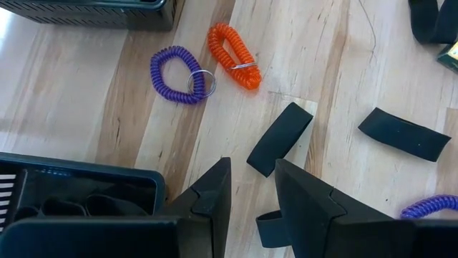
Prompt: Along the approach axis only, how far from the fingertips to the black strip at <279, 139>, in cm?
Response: 6.4 cm

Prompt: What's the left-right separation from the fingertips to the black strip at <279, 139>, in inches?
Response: 1.0 in to the right

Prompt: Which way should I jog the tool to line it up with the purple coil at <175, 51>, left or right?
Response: left

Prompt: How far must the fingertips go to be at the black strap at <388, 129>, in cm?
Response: 11.5 cm

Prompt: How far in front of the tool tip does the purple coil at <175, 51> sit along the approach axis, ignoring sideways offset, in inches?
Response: 4.3 in

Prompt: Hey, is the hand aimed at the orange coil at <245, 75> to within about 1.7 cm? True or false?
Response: false

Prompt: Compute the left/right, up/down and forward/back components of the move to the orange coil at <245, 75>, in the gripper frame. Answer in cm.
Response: 0.1 cm to the right, 3.4 cm up, 8.7 cm forward

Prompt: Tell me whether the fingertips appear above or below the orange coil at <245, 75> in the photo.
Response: below

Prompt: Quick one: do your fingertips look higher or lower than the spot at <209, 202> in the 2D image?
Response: higher

